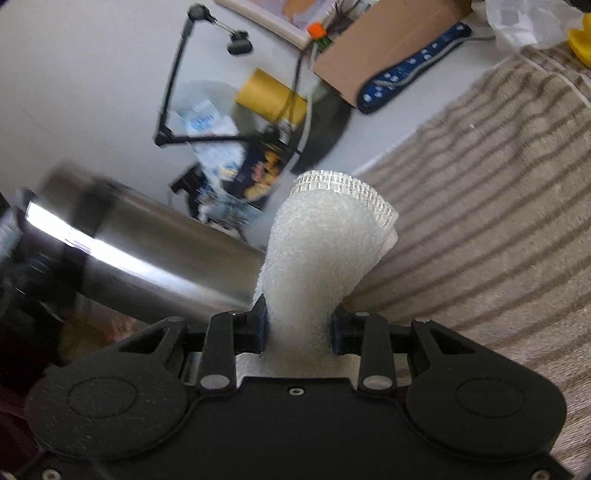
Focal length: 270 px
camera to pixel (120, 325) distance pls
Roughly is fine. approximately 37 inches
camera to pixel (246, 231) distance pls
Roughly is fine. approximately 21 inches
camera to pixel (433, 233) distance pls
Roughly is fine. approximately 7 inches
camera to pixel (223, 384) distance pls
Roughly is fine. approximately 2 inches
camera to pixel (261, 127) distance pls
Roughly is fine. approximately 22 inches
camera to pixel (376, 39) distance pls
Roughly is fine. approximately 11 inches
